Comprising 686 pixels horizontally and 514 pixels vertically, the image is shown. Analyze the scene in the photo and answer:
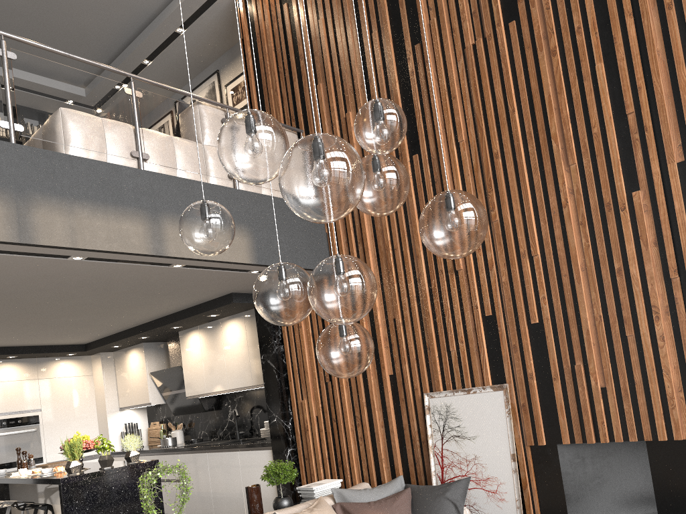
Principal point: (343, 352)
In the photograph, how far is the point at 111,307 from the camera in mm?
5622

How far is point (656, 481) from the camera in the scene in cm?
399

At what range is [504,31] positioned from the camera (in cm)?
411

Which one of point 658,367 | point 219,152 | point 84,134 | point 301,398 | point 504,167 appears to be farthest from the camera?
point 301,398

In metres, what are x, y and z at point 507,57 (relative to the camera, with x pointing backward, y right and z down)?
(-4.08, 1.14, -2.05)

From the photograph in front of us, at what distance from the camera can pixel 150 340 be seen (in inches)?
300

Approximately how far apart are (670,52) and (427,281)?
82.8 inches

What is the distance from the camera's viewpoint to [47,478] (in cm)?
508

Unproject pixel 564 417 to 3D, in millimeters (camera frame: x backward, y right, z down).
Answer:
(-3922, 1481, 439)

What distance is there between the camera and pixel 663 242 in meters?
3.49

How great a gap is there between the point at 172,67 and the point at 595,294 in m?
5.91

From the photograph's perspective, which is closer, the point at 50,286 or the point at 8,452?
the point at 50,286

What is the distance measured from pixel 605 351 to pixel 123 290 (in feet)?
12.4

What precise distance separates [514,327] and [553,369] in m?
0.40

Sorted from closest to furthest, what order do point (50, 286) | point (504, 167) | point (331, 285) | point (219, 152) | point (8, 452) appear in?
1. point (219, 152)
2. point (331, 285)
3. point (504, 167)
4. point (50, 286)
5. point (8, 452)

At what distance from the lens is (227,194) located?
454 cm

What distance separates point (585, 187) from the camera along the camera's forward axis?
3.78 meters

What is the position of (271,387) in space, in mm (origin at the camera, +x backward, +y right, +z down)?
(-5728, -697, 347)

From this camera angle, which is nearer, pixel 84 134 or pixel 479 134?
pixel 84 134

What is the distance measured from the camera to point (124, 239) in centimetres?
385

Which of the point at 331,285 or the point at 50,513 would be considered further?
the point at 50,513

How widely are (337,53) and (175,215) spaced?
2245mm

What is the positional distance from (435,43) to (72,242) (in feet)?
9.93
